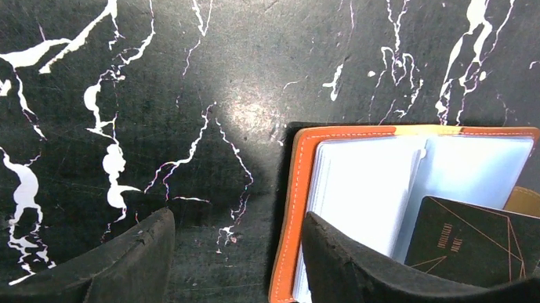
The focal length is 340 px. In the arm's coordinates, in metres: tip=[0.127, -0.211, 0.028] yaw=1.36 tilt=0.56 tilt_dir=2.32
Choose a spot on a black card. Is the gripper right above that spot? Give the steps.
Black card: at (476, 245)
Going straight down, the gripper lands at: (226, 203)
Error right in the image ≈ 0.114 m
Error up in the image ≈ -0.021 m
Image right, in the arm's axes = (cos(yaw), sin(yaw)) = (cos(1.36), sin(1.36)) = (0.209, 0.978)
Image up, in the arm's axes = (-sin(yaw), cos(yaw)) = (-0.978, 0.209)
Move = error right * image right + error up * image up = 0.114 * (0.209, 0.978) + (-0.021) * (-0.978, 0.209) = (0.044, 0.107) m
New position = tip + move = (0.127, -0.211) + (0.044, 0.107) = (0.171, -0.104) m
Distance to move = sqrt(0.044^2 + 0.107^2) = 0.116 m
Lined up (within 0.02 m)? 0.116 >= 0.02, so no
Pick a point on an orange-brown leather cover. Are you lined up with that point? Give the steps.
Orange-brown leather cover: at (310, 135)
Going straight down, the gripper lands at: (226, 203)
Error right in the image ≈ 0.037 m
Error up in the image ≈ 0.032 m
Image right, in the arm's axes = (cos(yaw), sin(yaw)) = (cos(1.36), sin(1.36)) = (0.209, 0.978)
Image up, in the arm's axes = (-sin(yaw), cos(yaw)) = (-0.978, 0.209)
Move = error right * image right + error up * image up = 0.037 * (0.209, 0.978) + 0.032 * (-0.978, 0.209) = (-0.024, 0.043) m
New position = tip + move = (0.127, -0.211) + (-0.024, 0.043) = (0.103, -0.168) m
Distance to move = sqrt((-0.024)^2 + 0.043^2) = 0.049 m
Lined up (within 0.02 m)? 0.049 >= 0.02, so no
